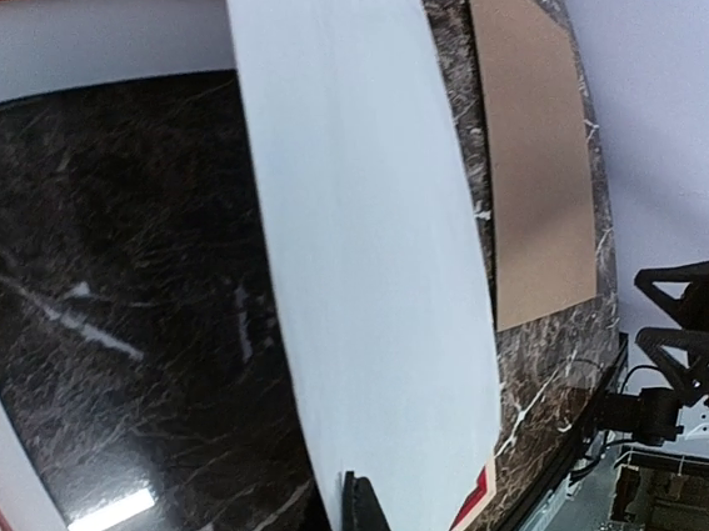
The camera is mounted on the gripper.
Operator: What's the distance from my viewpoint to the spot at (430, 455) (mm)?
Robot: around 276 mm
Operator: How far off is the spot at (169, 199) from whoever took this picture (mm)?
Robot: around 183 mm
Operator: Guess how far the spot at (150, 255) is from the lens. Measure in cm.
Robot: around 17.7 cm
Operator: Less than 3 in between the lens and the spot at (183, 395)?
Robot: no
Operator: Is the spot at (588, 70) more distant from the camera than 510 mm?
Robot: yes
